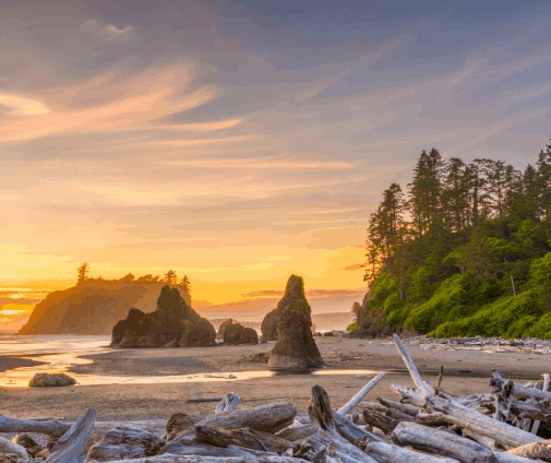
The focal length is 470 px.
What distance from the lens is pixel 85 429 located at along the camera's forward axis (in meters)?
5.09

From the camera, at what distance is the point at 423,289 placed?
233 feet

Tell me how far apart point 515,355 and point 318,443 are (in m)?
30.8

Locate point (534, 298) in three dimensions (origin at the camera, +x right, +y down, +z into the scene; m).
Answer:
(28.43, 7.42, 52.27)

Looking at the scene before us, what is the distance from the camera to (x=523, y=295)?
52902 millimetres

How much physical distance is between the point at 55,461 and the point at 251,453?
6.45 ft

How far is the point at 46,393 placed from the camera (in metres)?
16.7

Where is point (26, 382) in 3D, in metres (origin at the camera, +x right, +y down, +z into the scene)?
(-10.99, 6.68, 20.38)

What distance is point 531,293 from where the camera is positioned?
53339mm

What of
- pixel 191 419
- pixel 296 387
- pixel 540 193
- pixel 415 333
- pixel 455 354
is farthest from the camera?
pixel 540 193

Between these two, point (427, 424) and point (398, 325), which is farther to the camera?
point (398, 325)

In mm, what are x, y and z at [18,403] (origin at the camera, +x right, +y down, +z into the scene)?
(-8105, 5415, 14521)

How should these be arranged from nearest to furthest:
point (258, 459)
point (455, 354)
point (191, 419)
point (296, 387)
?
point (258, 459)
point (191, 419)
point (296, 387)
point (455, 354)

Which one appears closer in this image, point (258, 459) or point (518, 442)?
point (258, 459)

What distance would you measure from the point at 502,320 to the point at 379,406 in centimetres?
4956

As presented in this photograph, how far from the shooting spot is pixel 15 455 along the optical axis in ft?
18.3

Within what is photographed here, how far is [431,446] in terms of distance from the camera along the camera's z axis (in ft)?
18.6

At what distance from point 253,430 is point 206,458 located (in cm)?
83

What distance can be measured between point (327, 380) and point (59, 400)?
10.7 metres

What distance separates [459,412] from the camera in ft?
20.9

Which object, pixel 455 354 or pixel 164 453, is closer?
pixel 164 453

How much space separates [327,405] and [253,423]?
46.6 inches

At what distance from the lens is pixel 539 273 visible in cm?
5346
